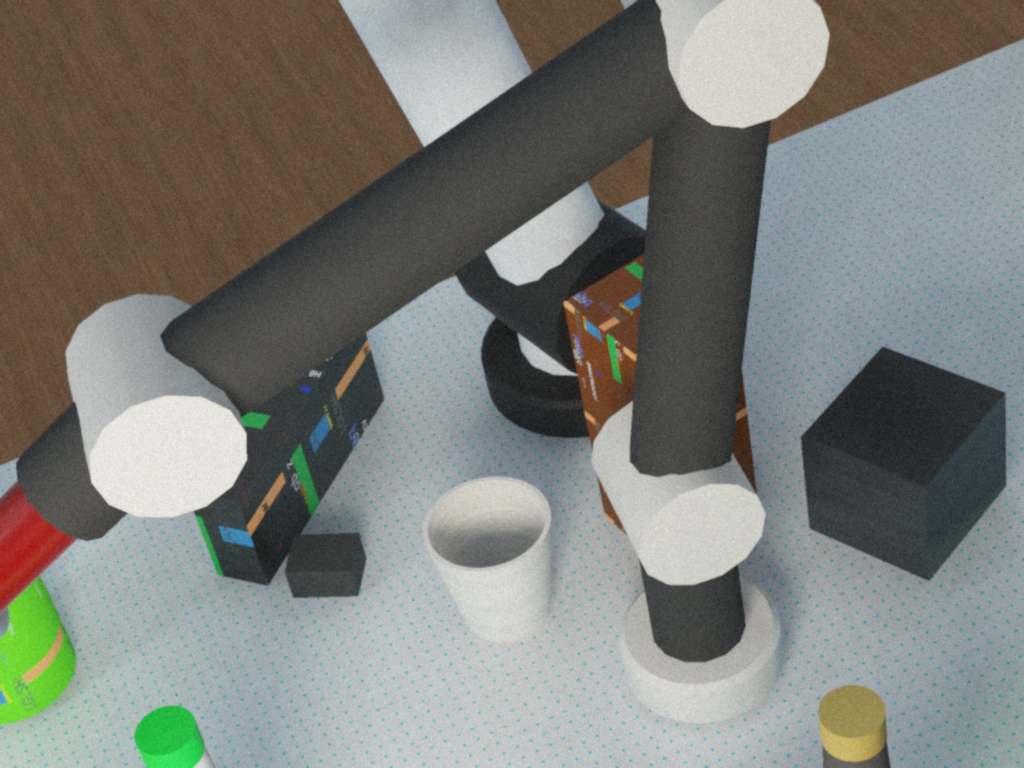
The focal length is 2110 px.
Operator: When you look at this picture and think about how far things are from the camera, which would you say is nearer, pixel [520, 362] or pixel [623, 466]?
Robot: pixel [623, 466]
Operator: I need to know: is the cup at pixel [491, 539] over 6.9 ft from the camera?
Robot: no
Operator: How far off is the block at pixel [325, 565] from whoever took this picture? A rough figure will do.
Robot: 4 ft
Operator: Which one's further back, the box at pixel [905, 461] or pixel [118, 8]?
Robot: pixel [118, 8]
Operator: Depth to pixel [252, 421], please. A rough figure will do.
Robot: 5 ft
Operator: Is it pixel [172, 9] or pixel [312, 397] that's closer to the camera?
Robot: pixel [312, 397]
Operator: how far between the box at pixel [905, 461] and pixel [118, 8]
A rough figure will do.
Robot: 9 ft
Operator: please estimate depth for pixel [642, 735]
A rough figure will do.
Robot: 4 ft
